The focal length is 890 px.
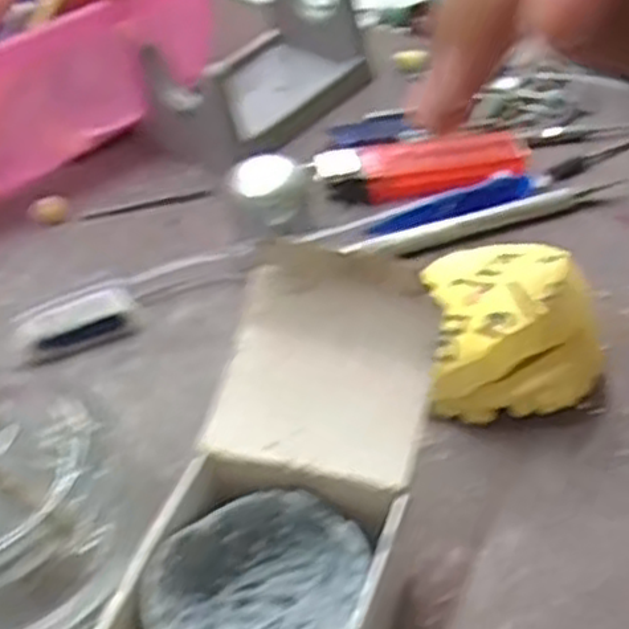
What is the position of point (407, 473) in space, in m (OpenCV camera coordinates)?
(0.022, 0.038, 0.211)

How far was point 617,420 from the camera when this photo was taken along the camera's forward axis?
0.858 ft

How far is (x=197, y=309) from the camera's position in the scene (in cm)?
31.3

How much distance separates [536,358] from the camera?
0.824ft

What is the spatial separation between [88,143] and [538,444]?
9.10 inches

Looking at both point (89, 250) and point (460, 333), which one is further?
point (89, 250)

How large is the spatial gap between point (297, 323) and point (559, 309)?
0.08 metres

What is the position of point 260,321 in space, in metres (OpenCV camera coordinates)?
(-0.014, 0.002, 0.239)

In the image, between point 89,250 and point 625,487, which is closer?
point 625,487

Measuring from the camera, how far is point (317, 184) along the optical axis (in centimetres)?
34.7

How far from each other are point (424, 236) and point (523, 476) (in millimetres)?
107

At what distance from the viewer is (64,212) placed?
35.9cm

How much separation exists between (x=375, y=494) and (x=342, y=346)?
0.135 feet

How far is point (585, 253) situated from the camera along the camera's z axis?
315 mm

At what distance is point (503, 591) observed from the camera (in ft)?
0.74

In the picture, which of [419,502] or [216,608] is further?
[419,502]

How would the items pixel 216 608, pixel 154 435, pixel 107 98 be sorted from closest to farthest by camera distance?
pixel 216 608 → pixel 154 435 → pixel 107 98

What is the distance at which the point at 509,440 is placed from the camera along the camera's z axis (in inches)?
10.18

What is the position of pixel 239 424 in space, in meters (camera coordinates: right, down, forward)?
(-0.018, 0.028, 0.227)

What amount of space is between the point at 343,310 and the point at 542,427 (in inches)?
2.94

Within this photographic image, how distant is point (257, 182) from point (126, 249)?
0.195ft

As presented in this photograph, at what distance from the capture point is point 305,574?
0.730 feet

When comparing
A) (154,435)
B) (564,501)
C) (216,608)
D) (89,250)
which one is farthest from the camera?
(89,250)
